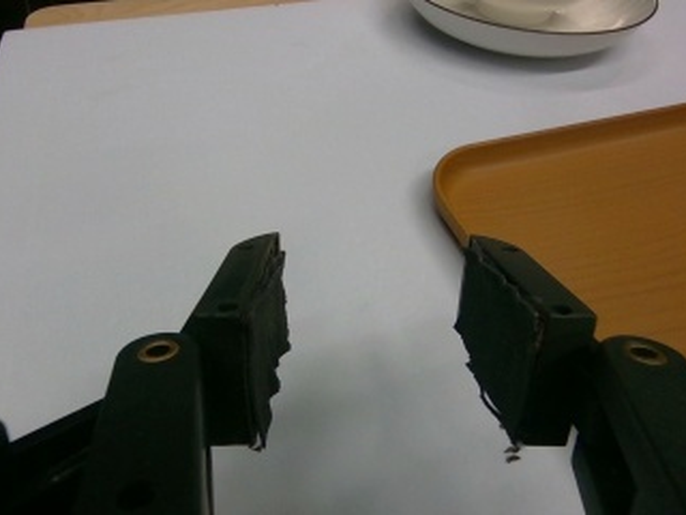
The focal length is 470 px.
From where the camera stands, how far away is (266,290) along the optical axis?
0.086 meters

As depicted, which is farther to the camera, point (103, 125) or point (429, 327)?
point (103, 125)

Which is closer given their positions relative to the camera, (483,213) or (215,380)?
(215,380)

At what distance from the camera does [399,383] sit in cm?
16.6

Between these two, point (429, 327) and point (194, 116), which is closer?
point (429, 327)

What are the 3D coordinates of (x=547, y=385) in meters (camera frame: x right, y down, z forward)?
(0.034, 0.021, 0.078)

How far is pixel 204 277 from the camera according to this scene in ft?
0.630

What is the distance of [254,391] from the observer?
78 millimetres

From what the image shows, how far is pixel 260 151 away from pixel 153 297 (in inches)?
4.04

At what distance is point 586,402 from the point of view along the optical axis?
74mm

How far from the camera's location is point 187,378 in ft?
0.211

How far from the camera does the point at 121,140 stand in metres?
0.251

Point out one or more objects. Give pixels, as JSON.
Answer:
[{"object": "saucer", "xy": [528, 28]}]

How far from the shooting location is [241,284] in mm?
84

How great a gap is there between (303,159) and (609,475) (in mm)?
207

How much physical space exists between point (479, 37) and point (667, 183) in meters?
0.147

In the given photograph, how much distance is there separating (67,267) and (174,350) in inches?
6.01

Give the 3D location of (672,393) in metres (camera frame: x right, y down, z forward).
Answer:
(0.043, 0.018, 0.062)
